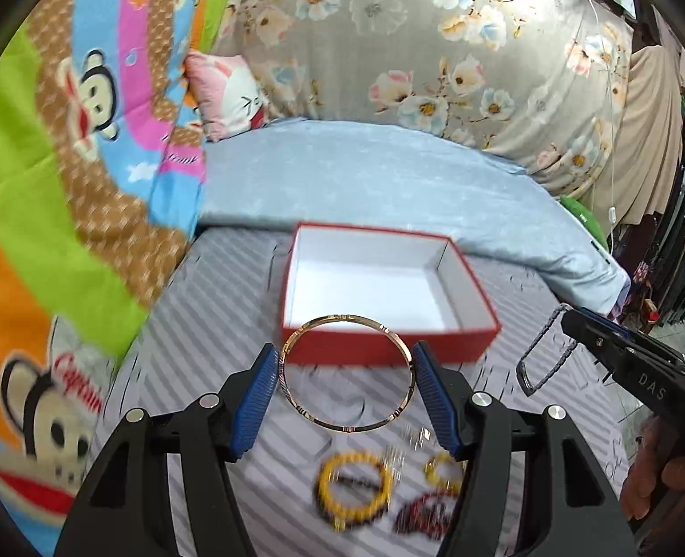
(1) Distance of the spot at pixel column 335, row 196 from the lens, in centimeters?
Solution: about 50.1 cm
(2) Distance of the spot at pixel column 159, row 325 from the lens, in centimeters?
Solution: about 27.3 cm
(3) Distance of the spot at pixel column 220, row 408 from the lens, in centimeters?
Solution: about 6.8 cm
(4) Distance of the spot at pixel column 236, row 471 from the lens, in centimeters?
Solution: about 17.9 cm
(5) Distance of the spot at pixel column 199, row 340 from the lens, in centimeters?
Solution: about 27.1 cm
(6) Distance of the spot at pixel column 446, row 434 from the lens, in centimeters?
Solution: about 6.7 cm
